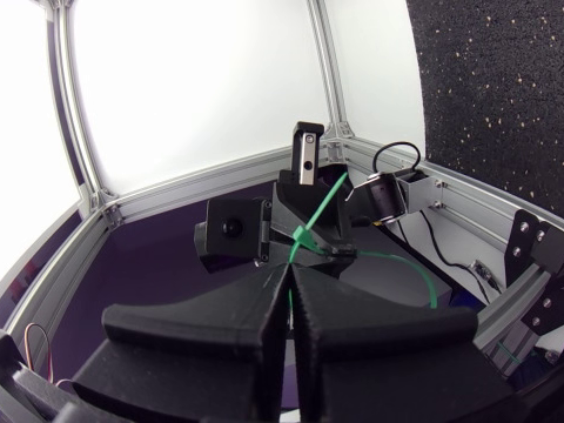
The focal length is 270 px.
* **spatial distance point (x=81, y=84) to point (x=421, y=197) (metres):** 0.889
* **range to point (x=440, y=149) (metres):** 0.398
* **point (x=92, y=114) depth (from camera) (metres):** 0.582
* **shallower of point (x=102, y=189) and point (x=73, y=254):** point (x=73, y=254)
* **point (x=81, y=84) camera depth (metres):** 0.537
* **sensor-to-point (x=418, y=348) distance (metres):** 0.038
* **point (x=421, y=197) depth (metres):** 0.414
